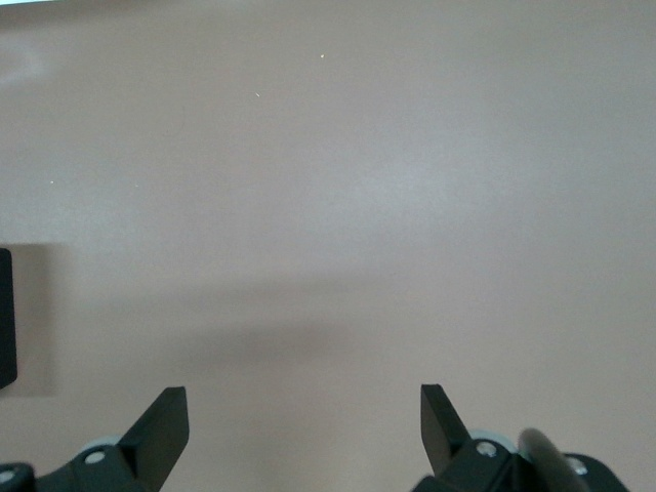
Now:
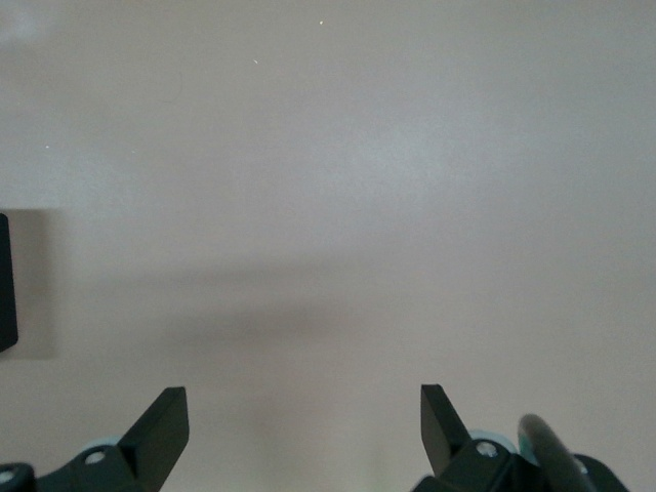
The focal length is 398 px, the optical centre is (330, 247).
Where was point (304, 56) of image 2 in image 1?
[306, 89]
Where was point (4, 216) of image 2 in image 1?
[7, 251]
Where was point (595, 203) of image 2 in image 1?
[605, 230]
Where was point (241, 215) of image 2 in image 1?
[243, 248]
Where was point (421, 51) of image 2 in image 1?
[423, 82]
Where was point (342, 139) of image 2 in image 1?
[345, 170]
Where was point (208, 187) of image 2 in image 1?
[210, 219]
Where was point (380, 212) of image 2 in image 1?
[385, 243]
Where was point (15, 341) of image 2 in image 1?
[15, 378]
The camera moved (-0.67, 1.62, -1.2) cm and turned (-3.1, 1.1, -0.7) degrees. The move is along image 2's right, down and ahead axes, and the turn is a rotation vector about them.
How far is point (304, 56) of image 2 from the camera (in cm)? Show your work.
In image 1: (306, 89)
Lens distortion: small
Corrected for the turn = (306, 89) rotated by (3.1, -1.1, 0.7) degrees = (300, 63)
Disparity in y = 63 - 56 = 7 px, too small to triangulate
Depth ≈ 60.7 cm
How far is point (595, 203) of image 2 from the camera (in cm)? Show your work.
In image 1: (605, 230)
Lens distortion: small
Corrected for the turn = (605, 230) rotated by (3.1, -1.1, 0.7) degrees = (595, 212)
Disparity in y = 212 - 203 = 9 px, too small to triangulate
Depth ≈ 61.7 cm
